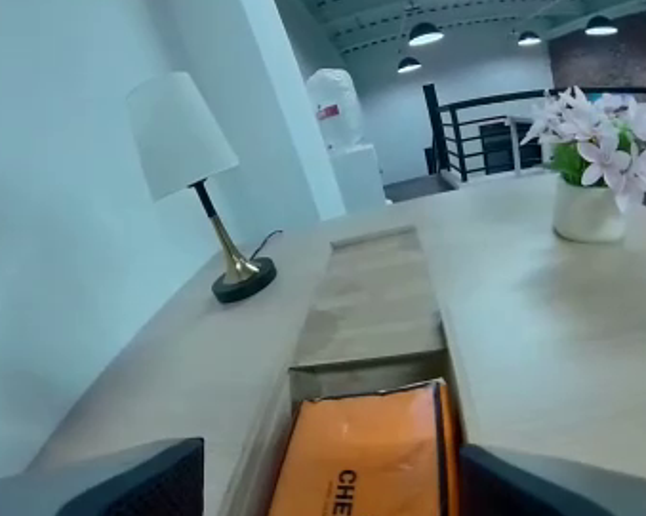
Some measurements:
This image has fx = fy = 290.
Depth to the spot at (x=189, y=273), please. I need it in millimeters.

735 mm.

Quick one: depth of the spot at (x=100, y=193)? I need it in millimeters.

530 mm.

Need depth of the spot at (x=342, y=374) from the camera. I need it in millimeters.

180 mm.

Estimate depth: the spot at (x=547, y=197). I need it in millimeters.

484 mm.

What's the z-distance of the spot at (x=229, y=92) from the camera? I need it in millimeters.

949 mm.

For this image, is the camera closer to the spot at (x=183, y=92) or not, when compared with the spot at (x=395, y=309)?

No.

